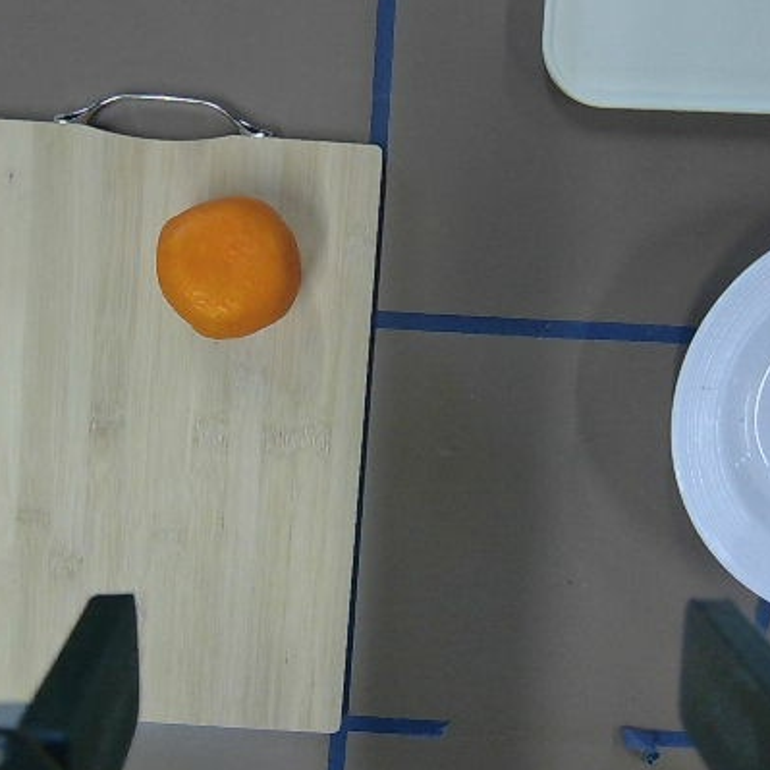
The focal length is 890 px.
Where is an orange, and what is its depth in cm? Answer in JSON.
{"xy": [228, 251], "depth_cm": 44.0}
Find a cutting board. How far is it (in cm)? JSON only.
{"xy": [116, 450], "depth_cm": 49.6}
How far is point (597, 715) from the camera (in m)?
0.525
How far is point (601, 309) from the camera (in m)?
0.500
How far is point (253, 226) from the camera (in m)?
0.446
